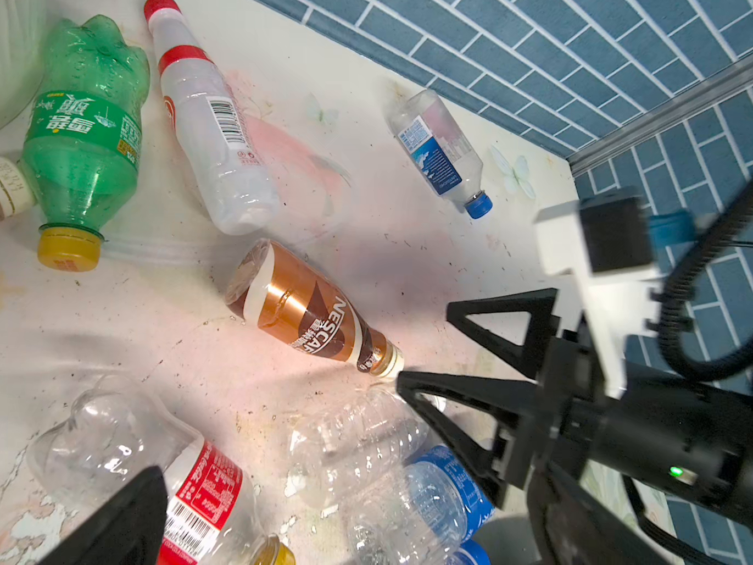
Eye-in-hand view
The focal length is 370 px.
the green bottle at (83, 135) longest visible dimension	166 millimetres
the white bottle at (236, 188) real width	51 millimetres
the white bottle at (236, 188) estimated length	213 millimetres
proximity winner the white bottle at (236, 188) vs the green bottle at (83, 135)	the green bottle
